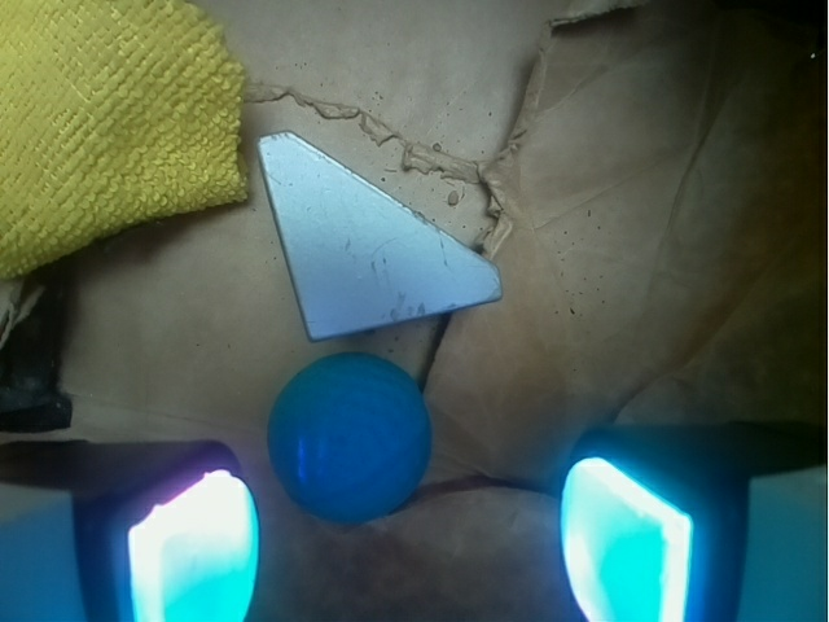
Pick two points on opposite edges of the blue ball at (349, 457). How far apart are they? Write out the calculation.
Physical span ~ 4.0 cm
Endpoints: (349, 353), (349, 522)
Apparent span = 522 - 353 = 169 px
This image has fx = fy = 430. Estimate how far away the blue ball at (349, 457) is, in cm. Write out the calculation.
Depth = focal length * physical span / apparent span = 430 * 4.0 / 169 = 10.2 cm
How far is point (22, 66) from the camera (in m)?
0.08
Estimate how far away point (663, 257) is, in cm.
11.7
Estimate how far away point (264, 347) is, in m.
0.12
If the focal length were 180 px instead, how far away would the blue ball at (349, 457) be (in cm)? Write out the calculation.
Depth = focal length * physical span / apparent span = 180 * 4.0 / 169 = 4.3 cm
